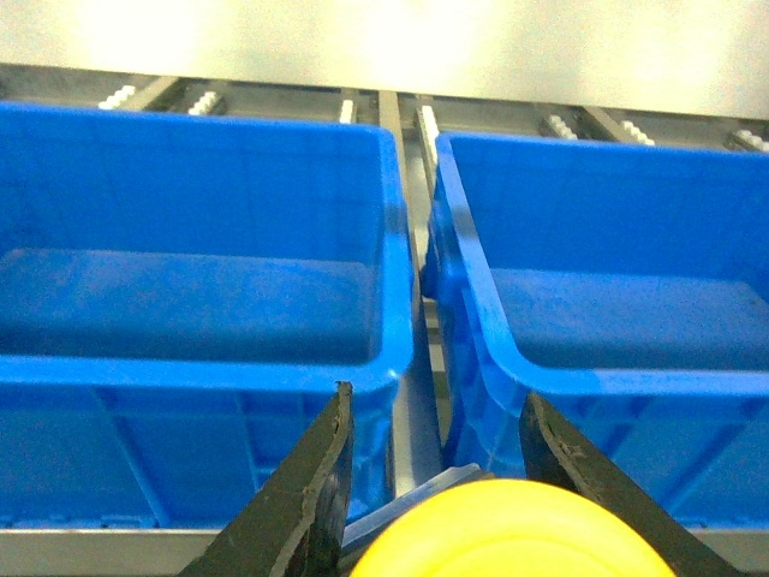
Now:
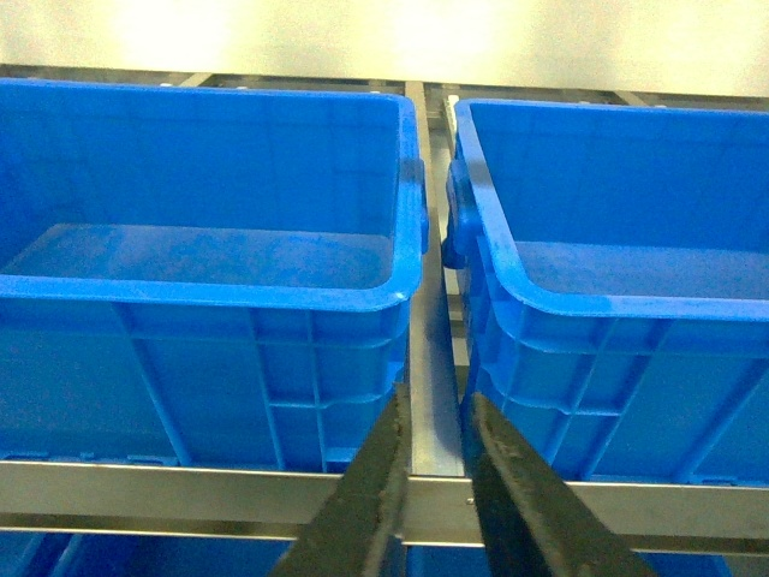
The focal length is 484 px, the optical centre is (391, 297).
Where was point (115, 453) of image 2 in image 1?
[88, 515]
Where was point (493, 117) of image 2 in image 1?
[473, 152]
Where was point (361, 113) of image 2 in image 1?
[340, 144]
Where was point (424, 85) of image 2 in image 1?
[398, 95]
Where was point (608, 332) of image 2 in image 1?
[595, 404]
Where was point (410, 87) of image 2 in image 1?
[383, 96]
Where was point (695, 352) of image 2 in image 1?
[675, 420]
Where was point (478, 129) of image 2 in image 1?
[459, 164]
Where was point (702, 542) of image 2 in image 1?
out of view
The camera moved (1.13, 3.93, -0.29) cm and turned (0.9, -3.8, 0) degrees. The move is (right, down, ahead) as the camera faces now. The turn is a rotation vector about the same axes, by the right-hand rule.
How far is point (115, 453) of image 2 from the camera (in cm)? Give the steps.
Same point in image 1: (88, 515)
Lens distortion: small
Corrected for the turn = (88, 515) rotated by (-0.9, 3.8, 0) degrees = (129, 516)
Shift in y = 516 − 453 = 63 px
Pixels from centre = 516 − 297 = 219 px
Depth = (focal length × move down − pixels from centre × move ahead) / shift = (484 × 3.93 − 219 × (-0.29)) / 63 = (1902.12 − (-63.51)) / 63 = 1965.63 / 63 = 31.2 cm
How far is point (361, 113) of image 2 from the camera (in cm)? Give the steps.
Same point in image 1: (340, 144)
Lens distortion: small
Corrected for the turn = (340, 144) rotated by (-0.9, 3.8, 0) degrees = (372, 153)
Shift in y = 153 − 113 = 40 px
Pixels from centre = 153 − 297 = -144 px
Depth = (focal length × move down − pixels from centre × move ahead) / shift = (484 × 3.93 − (-144) × (-0.29)) / 40 = (1902.12 − 41.76) / 40 = 1860.36 / 40 = 46.5 cm
